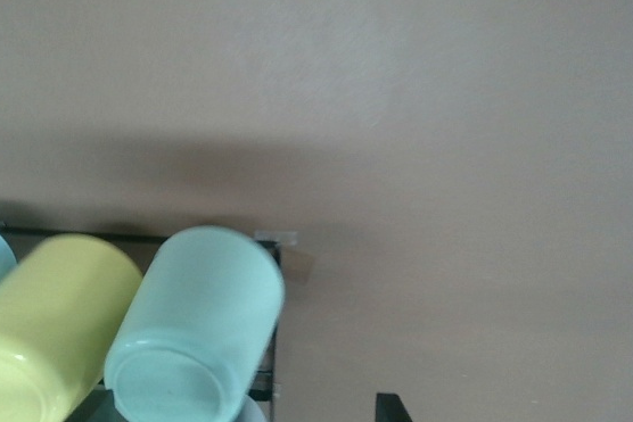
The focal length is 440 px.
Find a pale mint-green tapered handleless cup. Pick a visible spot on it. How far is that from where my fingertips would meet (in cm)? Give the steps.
Where the fingertips would meet: pixel (250, 403), depth ≈ 16.4 cm
Pale mint-green tapered handleless cup: pixel (191, 342), depth ≈ 16.6 cm
Forward = object depth - fingertip depth = 16.6 - 16.4 = 0.2 cm
Right of the fingertips ≈ -2.2 cm
Down from the fingertips ≈ -2.2 cm
Total distance = √(forward² + right² + down²) = √(0.2² + (-2.2)² + (-2.2)²) = 3.1 cm
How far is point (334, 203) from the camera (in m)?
0.32
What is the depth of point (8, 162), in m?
0.31
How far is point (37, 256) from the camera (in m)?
0.22
